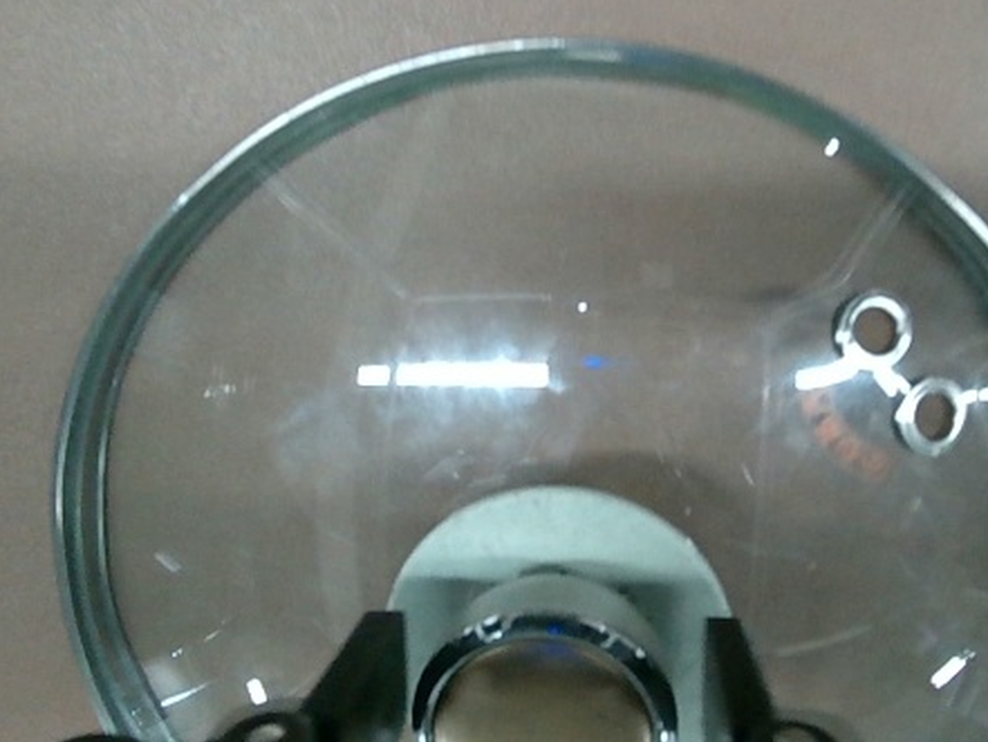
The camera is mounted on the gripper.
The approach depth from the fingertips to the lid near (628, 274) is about 3 centimetres.
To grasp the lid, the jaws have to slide right.
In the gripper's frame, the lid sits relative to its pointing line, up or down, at 8 centimetres up.
